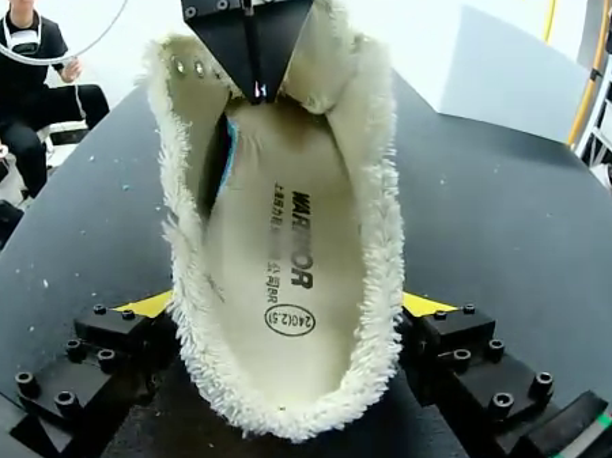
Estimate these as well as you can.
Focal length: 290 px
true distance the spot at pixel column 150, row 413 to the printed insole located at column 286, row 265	8.2 cm
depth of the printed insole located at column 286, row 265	10.4 cm
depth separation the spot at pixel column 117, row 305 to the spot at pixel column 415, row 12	19.9 cm
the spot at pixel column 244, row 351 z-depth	8.0 cm
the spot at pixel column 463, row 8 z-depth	20.5 cm
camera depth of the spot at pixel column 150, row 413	8.3 cm
